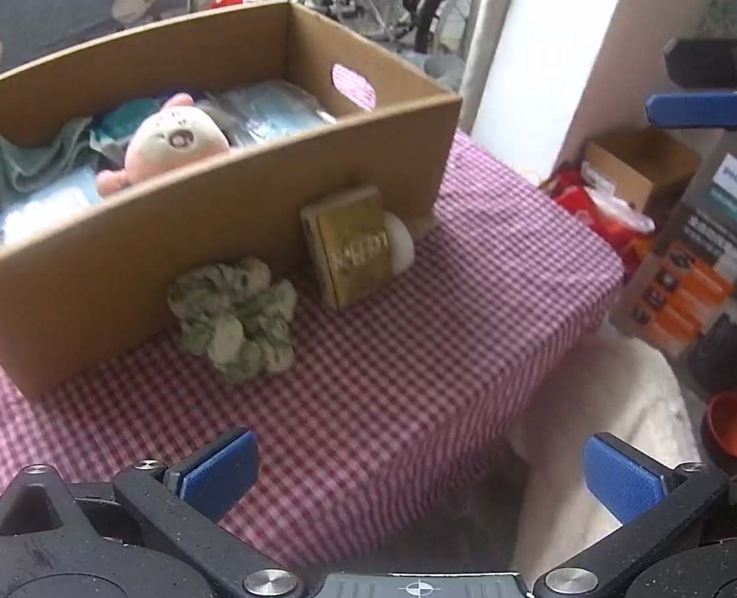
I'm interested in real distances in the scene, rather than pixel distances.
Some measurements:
The distance from point (x=314, y=527) to point (x=712, y=30) is 1.51 m.
Point (x=187, y=475) has a depth from the camera of 0.10 m.
The direct distance between point (x=370, y=222) and point (x=463, y=247) works out to 0.11 m.
The distance from the camera to point (x=463, y=247) is 0.42 m.
